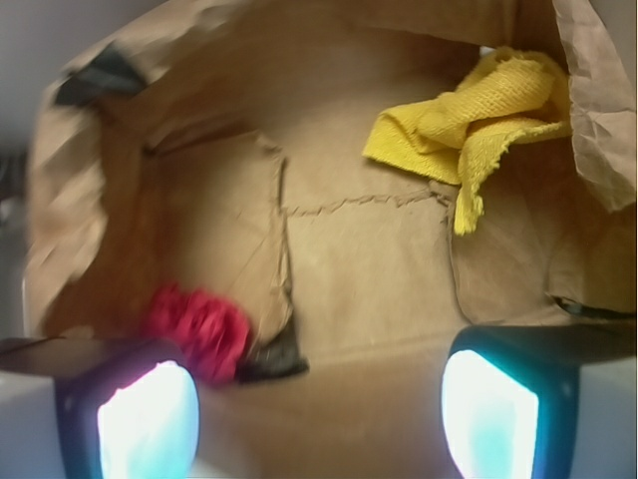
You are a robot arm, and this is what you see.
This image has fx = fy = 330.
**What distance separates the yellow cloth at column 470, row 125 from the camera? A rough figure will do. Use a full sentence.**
The z-distance from the camera to the yellow cloth at column 470, row 125 is 18 cm.

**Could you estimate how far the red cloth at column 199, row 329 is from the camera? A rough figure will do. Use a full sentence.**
Seen from the camera, the red cloth at column 199, row 329 lies at a depth of 18 cm.

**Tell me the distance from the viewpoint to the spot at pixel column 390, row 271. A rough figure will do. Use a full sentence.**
As far as I can tell, the spot at pixel column 390, row 271 is 21 cm from the camera.

